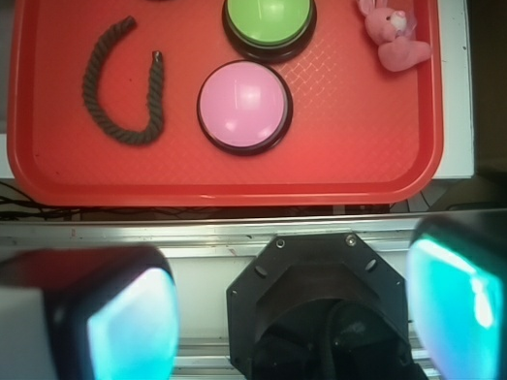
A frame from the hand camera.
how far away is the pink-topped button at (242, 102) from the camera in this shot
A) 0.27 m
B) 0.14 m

A

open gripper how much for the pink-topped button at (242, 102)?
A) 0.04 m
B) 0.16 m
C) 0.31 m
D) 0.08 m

D

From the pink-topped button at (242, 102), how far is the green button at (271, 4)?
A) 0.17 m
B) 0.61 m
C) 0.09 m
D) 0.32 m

C

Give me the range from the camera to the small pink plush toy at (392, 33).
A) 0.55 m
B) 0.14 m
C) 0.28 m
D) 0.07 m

C

